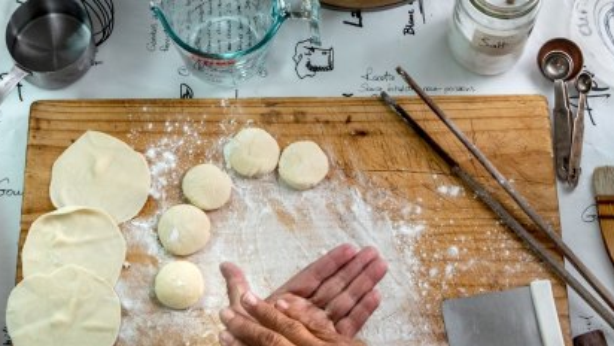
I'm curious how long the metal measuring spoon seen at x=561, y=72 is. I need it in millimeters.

Approximately 151 mm

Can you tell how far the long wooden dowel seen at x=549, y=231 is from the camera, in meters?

Approximately 1.206 m

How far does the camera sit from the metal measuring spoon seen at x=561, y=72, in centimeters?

Approximately 128.3 cm

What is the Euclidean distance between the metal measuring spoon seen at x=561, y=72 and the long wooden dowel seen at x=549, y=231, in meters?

Approximately 0.185 m

